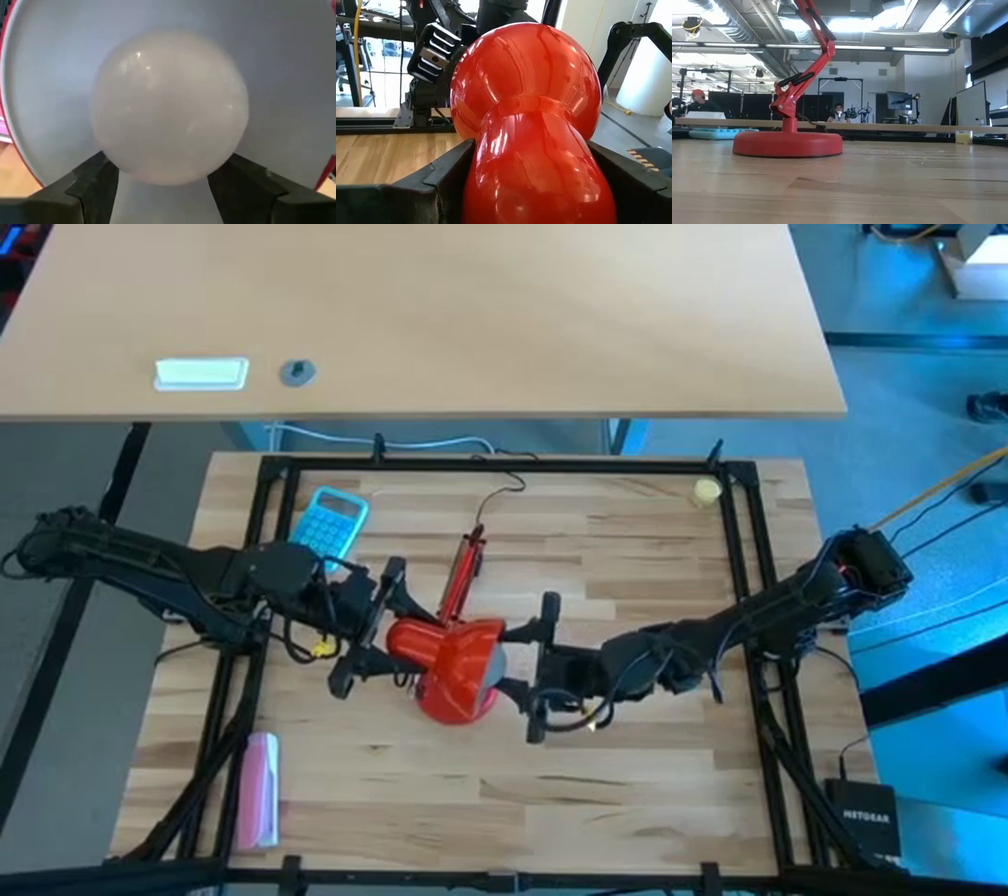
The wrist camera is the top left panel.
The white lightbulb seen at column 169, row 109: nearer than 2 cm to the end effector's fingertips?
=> nope
